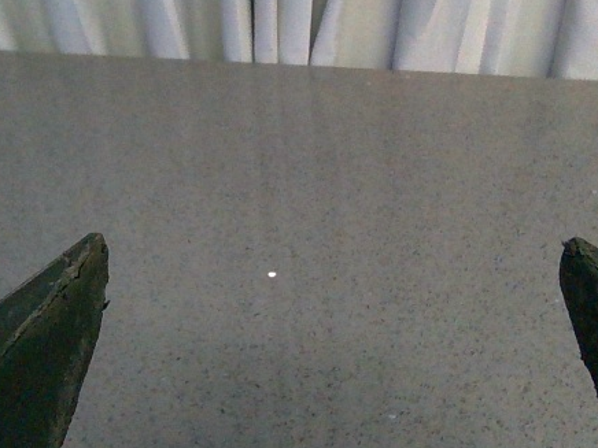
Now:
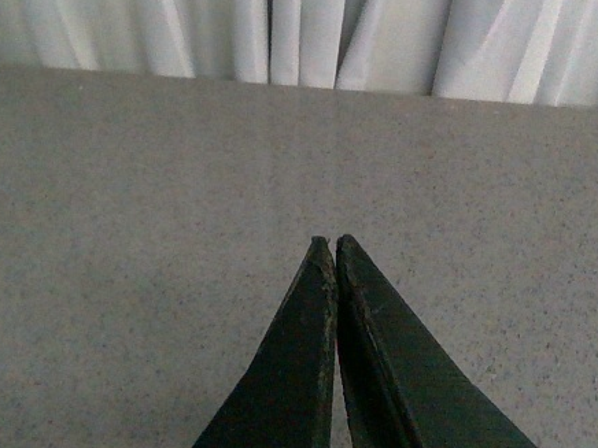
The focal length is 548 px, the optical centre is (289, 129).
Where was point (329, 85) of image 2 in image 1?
[304, 62]
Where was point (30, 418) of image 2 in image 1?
hidden
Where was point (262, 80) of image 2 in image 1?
[247, 59]
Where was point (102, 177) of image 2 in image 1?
[108, 131]
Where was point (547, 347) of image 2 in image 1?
[460, 239]
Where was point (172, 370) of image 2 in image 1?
[162, 256]
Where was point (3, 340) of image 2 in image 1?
[29, 238]
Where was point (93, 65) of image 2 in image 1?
[103, 50]
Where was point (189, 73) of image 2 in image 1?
[185, 55]
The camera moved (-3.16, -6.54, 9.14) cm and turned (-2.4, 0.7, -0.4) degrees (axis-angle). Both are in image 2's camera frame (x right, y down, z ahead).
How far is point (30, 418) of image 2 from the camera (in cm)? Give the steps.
Match in image 1: hidden, so can't triangulate
Depth by eye ≈ 29.8 cm
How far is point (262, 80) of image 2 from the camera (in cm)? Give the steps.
Match in image 1: (247, 59)
Lens distortion: small
Corrected for the turn = (247, 59) rotated by (2.4, -0.7, 0.4) degrees = (241, 35)
Shift in y = 35 - 80 = -45 px
Pixels from centre = 35 - 129 = -94 px
Depth = (focal length * move down - pixels from centre * move ahead) / shift = (548 * (-6.54) - (-94) * 9.14) / (-45) = (-3583.92 - (-859.16)) / (-45) = -2724.76 / (-45) = 60.6 cm
